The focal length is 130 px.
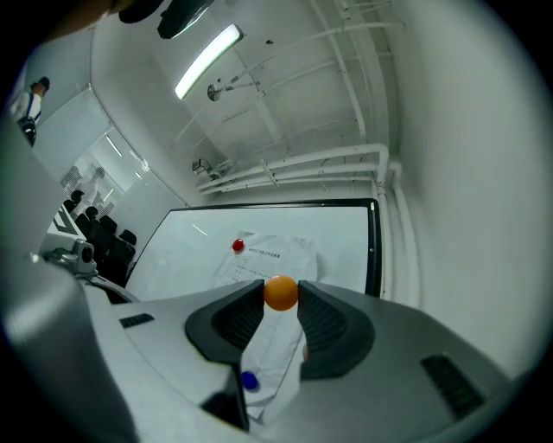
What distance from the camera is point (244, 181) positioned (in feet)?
6.512

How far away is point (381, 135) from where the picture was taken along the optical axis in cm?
117.7

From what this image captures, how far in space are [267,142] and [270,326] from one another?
2.585 meters

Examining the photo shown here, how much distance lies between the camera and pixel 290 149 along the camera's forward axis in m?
2.078

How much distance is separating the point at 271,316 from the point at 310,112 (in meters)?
2.224

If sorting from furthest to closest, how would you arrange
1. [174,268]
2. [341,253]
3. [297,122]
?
1. [297,122]
2. [174,268]
3. [341,253]

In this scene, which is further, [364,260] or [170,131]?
[170,131]

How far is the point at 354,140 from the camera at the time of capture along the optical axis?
1505 millimetres

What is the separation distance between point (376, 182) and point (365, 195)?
0.562 ft

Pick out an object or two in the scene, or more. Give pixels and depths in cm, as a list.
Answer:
- orange magnet (281, 292): 10.5 cm

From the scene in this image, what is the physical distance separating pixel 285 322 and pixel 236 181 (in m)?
2.202

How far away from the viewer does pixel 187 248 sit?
38.4 cm

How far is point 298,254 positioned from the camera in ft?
0.696

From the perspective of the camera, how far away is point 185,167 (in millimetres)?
2427

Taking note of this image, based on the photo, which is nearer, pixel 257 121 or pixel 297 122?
pixel 297 122

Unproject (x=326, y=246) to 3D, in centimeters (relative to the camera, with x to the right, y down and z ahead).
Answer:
(7.6, 4.3, 20.3)

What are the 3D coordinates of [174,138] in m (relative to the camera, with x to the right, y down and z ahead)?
(-2.256, -1.757, 2.095)

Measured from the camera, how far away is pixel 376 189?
1102 millimetres
